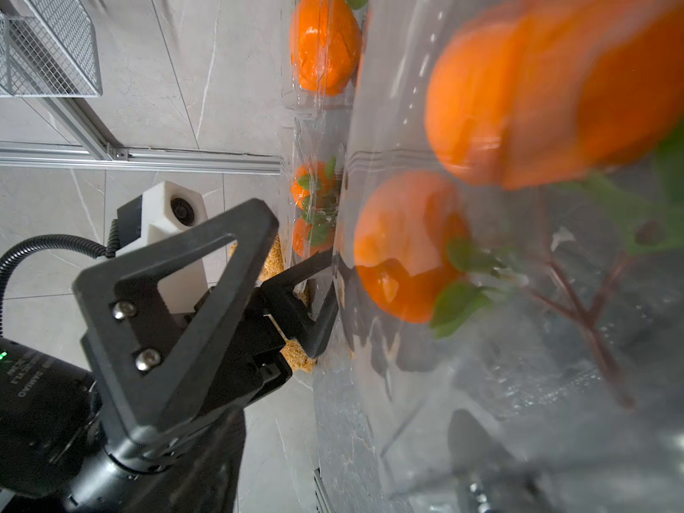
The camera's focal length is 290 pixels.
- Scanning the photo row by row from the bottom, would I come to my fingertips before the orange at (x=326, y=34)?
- Yes
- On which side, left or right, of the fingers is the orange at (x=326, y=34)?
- Left
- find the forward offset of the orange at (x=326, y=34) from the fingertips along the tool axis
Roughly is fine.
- 8 in
